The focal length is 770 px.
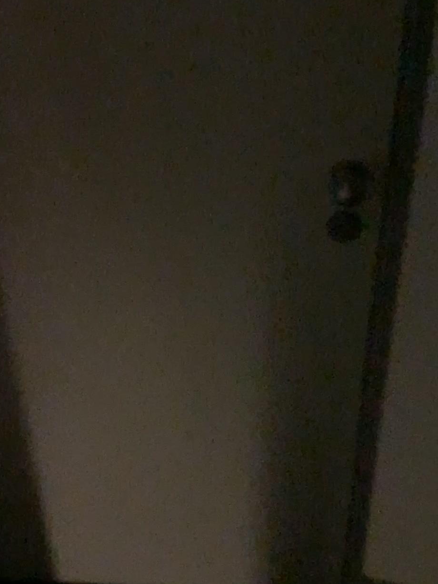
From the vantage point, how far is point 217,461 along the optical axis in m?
1.52

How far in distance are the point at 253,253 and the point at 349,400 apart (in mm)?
351

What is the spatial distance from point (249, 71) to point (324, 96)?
113 millimetres

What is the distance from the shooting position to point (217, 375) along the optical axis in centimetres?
140

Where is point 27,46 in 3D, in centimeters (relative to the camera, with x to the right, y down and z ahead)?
(-27, -35, 109)

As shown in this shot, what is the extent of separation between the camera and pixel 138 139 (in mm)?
1161

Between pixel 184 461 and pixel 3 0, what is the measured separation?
2.94 feet

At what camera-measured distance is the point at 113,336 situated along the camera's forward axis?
1.37m

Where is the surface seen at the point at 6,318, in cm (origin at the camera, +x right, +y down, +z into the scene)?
(-37, 5, 136)

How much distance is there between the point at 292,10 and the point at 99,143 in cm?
34

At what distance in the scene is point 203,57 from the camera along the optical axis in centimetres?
108

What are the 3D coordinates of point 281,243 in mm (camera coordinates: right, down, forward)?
(100, -78, 1237)

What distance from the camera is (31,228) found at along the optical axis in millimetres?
1259

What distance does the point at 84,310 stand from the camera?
134 cm

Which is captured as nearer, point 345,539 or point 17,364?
point 17,364

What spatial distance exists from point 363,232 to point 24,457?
82cm

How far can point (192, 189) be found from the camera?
3.94 ft

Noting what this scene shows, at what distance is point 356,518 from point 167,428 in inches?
17.4

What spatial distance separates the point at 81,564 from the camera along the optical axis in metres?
1.73
